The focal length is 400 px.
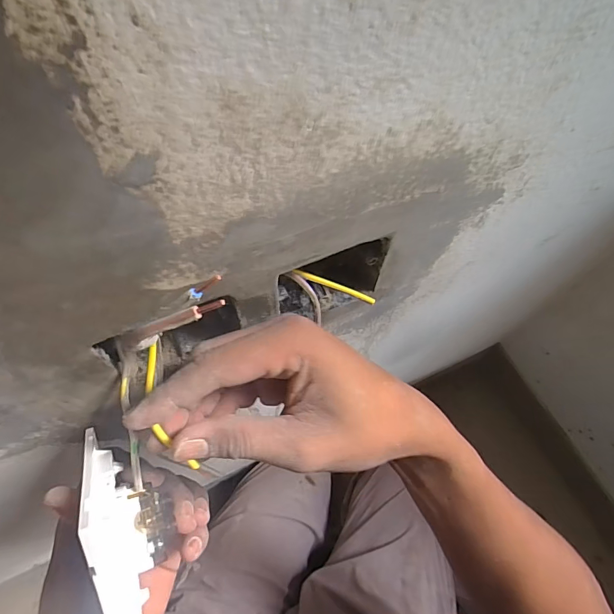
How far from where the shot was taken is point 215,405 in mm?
219

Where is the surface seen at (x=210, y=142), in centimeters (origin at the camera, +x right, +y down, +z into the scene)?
(-2.8, -4.8, 11.6)

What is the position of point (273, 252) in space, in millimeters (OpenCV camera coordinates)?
(-15, -24, 179)

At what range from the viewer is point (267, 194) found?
0.478 feet

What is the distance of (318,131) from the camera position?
131 millimetres

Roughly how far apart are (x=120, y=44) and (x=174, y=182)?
4.2 cm

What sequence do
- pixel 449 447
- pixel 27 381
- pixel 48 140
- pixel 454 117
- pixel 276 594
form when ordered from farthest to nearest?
pixel 276 594 > pixel 449 447 > pixel 27 381 > pixel 454 117 > pixel 48 140

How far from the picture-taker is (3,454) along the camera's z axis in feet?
0.75

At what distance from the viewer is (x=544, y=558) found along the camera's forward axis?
0.26 m

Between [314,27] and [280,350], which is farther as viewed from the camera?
[280,350]

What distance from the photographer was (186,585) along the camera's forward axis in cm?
51.0

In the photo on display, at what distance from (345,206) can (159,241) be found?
0.08m

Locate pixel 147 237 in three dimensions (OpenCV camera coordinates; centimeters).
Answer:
(-5.5, -2.4, 13.7)

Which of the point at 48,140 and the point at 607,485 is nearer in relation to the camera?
the point at 48,140

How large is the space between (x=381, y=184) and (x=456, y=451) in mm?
151

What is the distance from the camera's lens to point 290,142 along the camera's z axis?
0.13m

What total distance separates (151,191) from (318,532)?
2.153ft

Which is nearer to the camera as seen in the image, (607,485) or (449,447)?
(449,447)

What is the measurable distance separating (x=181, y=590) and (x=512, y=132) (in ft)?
1.97

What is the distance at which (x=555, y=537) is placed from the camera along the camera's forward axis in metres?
0.27

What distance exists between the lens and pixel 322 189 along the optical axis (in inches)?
6.15

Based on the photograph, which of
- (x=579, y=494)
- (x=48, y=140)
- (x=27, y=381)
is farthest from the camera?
(x=579, y=494)

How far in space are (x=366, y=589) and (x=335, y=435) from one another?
438 millimetres
